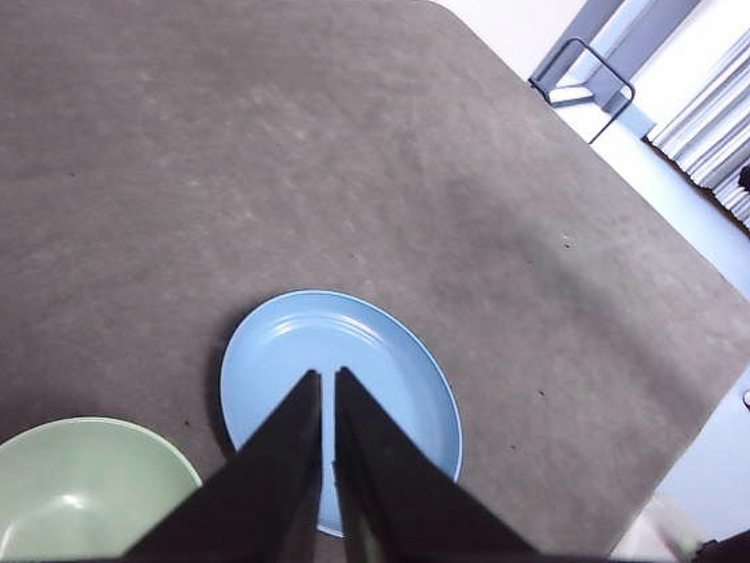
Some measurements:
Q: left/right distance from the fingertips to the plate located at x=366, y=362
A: right: 3.1 cm
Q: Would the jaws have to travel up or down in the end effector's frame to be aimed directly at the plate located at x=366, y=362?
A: down
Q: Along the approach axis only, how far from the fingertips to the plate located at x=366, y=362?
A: 34.4 cm
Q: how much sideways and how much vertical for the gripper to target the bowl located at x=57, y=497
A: left: 16.2 cm; down: 19.9 cm
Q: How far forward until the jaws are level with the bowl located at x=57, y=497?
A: 18.2 cm
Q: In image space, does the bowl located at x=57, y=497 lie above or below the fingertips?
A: below
